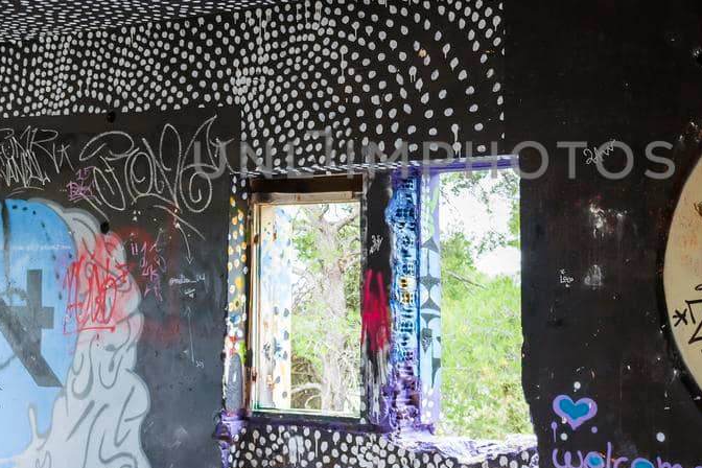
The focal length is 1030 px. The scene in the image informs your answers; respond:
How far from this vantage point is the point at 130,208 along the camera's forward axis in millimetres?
6276

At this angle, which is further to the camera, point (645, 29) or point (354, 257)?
point (354, 257)

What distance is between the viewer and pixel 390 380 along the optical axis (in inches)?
210

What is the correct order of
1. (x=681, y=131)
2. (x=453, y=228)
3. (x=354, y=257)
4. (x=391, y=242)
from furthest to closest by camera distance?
(x=453, y=228) > (x=354, y=257) > (x=391, y=242) > (x=681, y=131)

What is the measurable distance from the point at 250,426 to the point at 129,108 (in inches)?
80.6

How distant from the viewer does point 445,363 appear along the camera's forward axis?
36.5 feet

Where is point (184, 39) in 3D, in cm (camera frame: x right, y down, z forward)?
(-99, -116, 614)

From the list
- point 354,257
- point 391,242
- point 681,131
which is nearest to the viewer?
point 681,131

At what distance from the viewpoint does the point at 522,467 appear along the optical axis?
16.1ft

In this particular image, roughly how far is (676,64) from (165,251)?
3.13 m

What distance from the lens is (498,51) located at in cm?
499

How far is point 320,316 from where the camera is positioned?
7061 mm

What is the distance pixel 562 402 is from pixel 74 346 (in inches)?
125

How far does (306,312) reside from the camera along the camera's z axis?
7126mm

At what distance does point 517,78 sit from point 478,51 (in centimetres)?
27

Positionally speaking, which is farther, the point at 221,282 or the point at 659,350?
the point at 221,282

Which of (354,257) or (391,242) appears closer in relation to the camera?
(391,242)

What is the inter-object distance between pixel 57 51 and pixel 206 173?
1499mm

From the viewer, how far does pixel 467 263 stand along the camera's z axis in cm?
959

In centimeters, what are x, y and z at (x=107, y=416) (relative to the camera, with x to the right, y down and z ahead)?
(-143, 107, 631)

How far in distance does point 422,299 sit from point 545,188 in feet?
2.99

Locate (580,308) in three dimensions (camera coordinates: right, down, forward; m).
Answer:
(1.06, 0.34, 4.73)

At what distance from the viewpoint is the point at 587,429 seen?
4.68 metres
